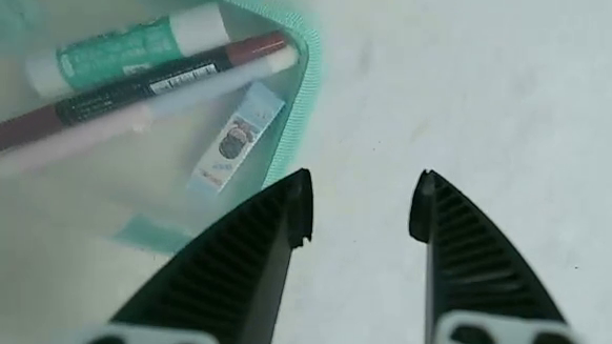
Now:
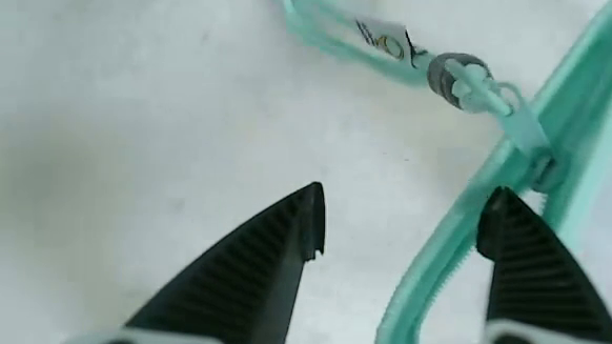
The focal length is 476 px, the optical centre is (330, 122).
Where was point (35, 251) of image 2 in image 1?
[15, 325]
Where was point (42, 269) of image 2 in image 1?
out of view
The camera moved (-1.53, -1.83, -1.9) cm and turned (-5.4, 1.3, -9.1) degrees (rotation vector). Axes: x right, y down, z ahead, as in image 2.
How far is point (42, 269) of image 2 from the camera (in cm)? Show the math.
Same point in image 1: out of view, so can't triangulate
Estimated depth: about 26.7 cm
